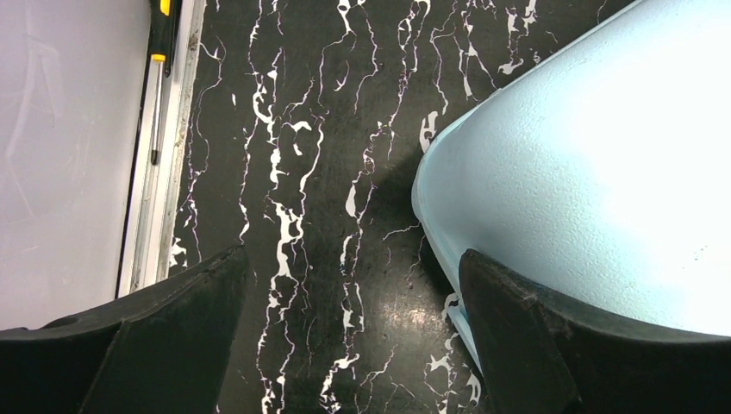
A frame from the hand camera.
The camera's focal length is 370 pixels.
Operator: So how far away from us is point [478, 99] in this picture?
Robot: approx. 31.8 centimeters
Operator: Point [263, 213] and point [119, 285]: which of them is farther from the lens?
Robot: point [119, 285]
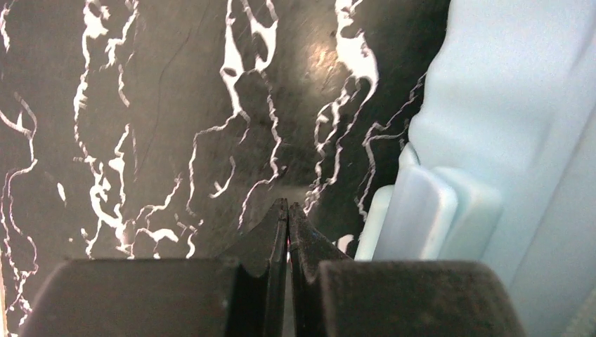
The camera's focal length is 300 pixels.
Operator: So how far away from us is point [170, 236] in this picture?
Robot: approx. 18.7 centimeters
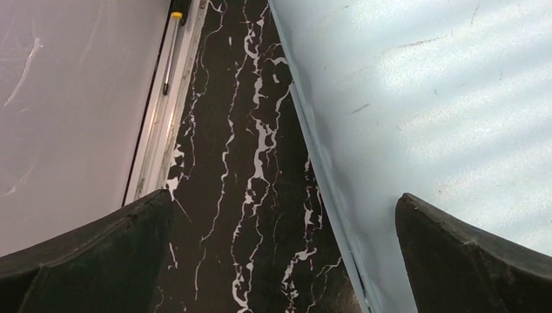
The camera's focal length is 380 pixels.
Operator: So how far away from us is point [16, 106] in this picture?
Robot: approx. 29.5 centimeters
